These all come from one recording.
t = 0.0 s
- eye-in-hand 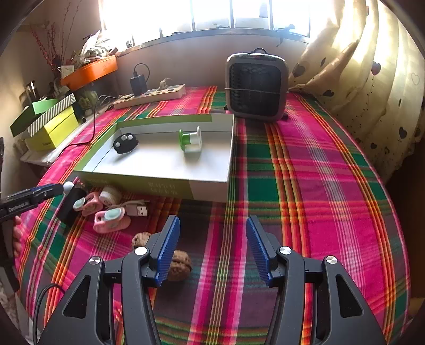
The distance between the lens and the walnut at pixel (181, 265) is 11.5 cm.
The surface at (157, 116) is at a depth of 35.5 cm.
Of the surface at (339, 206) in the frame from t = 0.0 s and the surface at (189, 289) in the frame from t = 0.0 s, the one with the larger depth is the surface at (339, 206) in the frame from t = 0.0 s.
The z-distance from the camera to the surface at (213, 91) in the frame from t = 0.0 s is 46.1 cm.
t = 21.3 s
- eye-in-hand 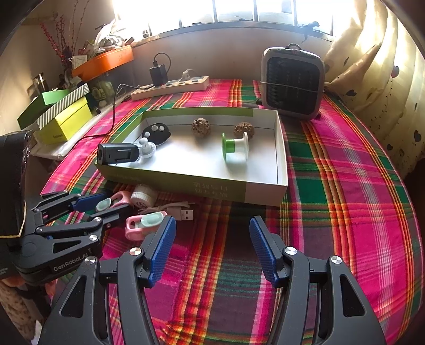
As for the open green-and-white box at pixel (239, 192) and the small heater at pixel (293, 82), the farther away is the small heater.
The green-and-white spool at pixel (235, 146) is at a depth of 19.1 cm.
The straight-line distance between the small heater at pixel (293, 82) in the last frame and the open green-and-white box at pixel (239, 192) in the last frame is 21.8 cm.
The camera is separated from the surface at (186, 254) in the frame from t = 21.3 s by 13.6 cm.
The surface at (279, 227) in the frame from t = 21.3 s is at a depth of 14.3 cm.
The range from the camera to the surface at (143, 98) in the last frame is 44.9 cm.
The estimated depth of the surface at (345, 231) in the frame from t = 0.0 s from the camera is 13.3 cm.
